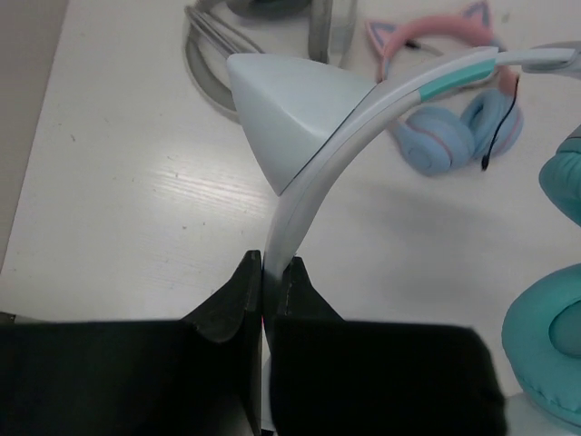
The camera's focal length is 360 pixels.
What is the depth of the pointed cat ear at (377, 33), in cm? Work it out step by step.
Physical size ≈ 3.2 cm
Edges: (366, 27), (388, 40)
Size in the image = √((388 - 366)² + (40 - 27)²) = 26 px
Depth = focal length × physical size / size in the image = 360 × 3.2 / 26 = 44.3 cm
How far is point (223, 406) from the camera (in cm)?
6.1
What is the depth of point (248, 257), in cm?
13.5
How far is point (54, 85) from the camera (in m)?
0.45
